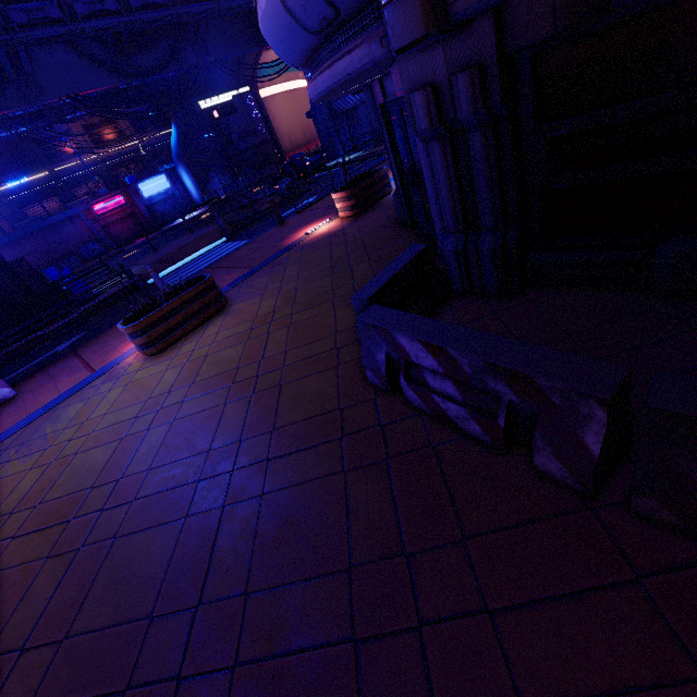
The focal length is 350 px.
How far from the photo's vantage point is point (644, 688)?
67.6 inches

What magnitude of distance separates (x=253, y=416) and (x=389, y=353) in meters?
2.10

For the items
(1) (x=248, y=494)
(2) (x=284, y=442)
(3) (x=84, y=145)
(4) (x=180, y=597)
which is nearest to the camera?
(4) (x=180, y=597)

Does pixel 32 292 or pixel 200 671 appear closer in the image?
pixel 200 671

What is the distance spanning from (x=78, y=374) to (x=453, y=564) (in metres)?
9.55

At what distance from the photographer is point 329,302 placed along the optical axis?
668 centimetres

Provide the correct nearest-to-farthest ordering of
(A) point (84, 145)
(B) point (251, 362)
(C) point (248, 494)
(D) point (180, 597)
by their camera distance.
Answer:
1. (D) point (180, 597)
2. (C) point (248, 494)
3. (B) point (251, 362)
4. (A) point (84, 145)

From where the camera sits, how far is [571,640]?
1938 millimetres

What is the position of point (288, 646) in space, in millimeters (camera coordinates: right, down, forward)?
(-415, 2047, 2395)

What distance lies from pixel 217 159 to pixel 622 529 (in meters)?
48.6

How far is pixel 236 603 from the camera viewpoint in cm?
275

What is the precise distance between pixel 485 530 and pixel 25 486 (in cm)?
650

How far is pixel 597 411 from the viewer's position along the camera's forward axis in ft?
7.07

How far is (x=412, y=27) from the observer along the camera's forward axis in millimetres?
3000

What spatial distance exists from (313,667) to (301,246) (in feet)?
32.7

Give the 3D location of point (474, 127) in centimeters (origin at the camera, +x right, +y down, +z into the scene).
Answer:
(139, -244, 386)

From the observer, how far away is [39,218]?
32.8 m

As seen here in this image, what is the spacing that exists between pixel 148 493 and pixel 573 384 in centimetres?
451

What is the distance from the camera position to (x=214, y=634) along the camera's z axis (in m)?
2.62

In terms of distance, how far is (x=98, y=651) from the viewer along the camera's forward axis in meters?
2.83

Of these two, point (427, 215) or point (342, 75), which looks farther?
point (427, 215)

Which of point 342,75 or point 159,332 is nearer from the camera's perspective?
point 342,75

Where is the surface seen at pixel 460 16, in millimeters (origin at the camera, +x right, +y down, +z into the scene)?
(963, -2862, 3008)
